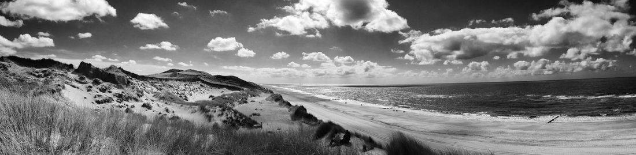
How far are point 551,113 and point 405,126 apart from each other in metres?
15.7

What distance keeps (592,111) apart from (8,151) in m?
34.4

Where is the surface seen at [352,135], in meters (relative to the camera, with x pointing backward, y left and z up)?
(-9.37, -1.30, -2.19)

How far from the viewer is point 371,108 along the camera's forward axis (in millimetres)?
30625

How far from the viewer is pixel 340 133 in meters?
8.94

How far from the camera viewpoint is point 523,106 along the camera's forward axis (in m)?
28.9

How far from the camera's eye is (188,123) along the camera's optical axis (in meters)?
7.29

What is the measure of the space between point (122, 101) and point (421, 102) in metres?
36.9

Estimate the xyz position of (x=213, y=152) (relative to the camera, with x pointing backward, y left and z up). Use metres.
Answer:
(-4.57, 1.94, -1.40)

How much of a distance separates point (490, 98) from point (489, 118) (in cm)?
2342

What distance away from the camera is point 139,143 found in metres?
3.88

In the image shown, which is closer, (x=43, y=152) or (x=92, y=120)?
(x=43, y=152)

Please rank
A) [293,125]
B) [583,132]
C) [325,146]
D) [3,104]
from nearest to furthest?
1. [3,104]
2. [325,146]
3. [293,125]
4. [583,132]

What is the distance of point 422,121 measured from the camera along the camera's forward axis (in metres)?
20.1

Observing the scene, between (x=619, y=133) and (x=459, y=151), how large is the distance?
1492cm

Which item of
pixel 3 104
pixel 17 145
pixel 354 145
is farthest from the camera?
pixel 354 145

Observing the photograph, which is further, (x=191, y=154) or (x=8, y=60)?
(x=8, y=60)

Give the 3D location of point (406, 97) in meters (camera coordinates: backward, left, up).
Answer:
(-49.94, -17.77, -4.08)

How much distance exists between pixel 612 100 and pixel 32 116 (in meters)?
48.1

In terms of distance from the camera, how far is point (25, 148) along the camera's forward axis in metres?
2.85

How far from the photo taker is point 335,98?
161 feet

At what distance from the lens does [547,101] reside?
1296 inches

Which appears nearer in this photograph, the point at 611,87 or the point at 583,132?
the point at 583,132
